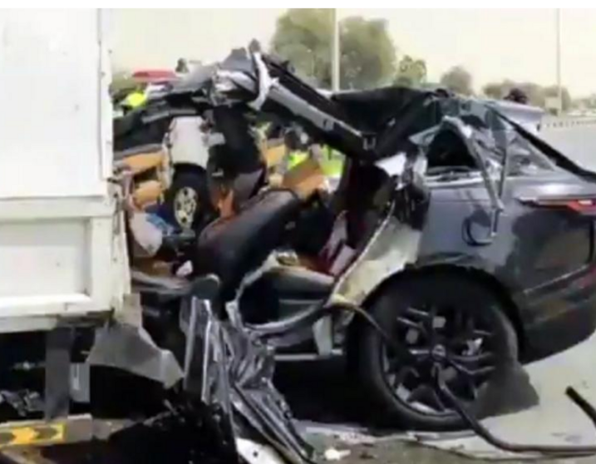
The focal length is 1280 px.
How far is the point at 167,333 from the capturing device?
226 inches

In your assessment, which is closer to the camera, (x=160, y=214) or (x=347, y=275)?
(x=347, y=275)

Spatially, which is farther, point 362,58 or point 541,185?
point 362,58

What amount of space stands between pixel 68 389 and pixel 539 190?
323 centimetres

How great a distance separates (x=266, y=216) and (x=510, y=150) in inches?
55.4

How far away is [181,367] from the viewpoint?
191 inches

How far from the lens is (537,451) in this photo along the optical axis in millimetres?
6141

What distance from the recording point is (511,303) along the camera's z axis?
22.4 feet

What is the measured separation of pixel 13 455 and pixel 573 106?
82.9 feet

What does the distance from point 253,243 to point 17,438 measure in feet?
9.09

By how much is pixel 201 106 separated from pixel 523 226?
1.88 meters

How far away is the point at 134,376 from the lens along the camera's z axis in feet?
16.2

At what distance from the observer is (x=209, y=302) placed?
5.21m

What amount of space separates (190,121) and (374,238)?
2780mm

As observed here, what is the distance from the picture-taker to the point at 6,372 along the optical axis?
4.66 meters

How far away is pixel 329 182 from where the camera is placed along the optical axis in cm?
758

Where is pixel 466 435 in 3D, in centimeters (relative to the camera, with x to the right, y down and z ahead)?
(87, 105, 663)

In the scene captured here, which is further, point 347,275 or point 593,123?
point 593,123

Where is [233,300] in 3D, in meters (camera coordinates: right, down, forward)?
(-0.34, 0.36, 6.65)

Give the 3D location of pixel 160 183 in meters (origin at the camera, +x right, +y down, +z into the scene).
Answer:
(-1.05, -0.37, 9.77)

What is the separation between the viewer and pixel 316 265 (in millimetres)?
7133

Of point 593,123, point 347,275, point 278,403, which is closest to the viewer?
point 278,403

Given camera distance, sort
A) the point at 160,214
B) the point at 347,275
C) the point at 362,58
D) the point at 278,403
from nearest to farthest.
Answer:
the point at 278,403 → the point at 347,275 → the point at 160,214 → the point at 362,58
